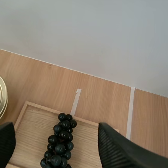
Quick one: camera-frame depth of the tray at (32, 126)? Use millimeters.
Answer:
379
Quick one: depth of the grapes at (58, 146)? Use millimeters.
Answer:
307
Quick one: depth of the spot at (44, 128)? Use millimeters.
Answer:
381
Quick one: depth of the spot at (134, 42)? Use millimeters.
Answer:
336
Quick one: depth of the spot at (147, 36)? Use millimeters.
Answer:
317
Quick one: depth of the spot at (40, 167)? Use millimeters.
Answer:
339
